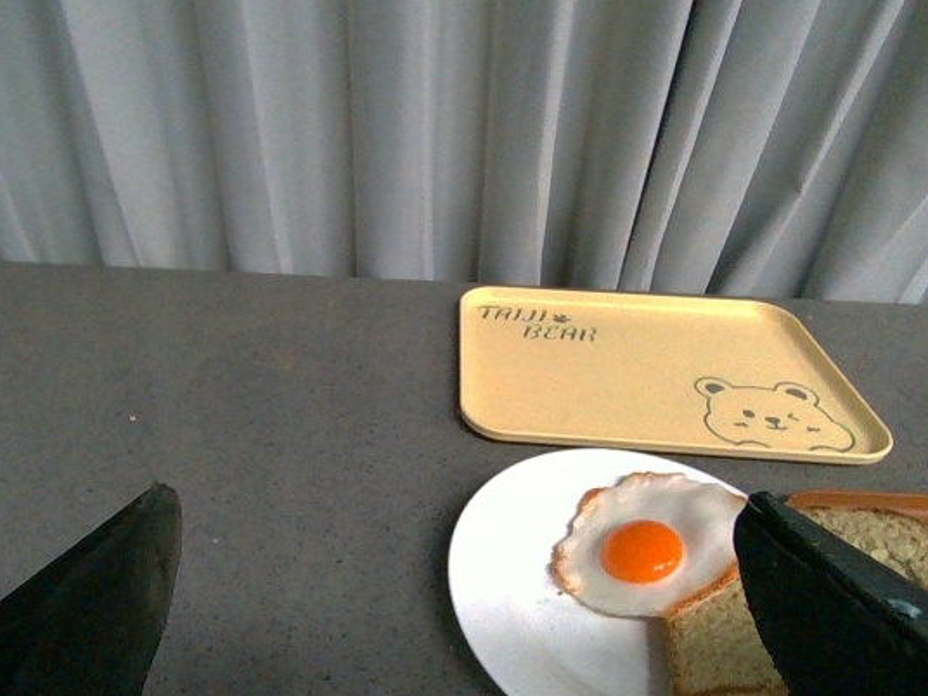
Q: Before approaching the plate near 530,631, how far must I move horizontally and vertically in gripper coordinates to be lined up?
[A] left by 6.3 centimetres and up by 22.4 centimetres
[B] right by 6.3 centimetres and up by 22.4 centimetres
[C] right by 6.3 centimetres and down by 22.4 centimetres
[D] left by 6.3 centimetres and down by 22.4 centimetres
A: C
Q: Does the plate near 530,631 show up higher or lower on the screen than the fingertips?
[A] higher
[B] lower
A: B
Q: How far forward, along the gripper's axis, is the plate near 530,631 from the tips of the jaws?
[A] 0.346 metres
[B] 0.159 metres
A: B
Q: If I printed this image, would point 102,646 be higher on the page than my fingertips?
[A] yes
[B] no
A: B
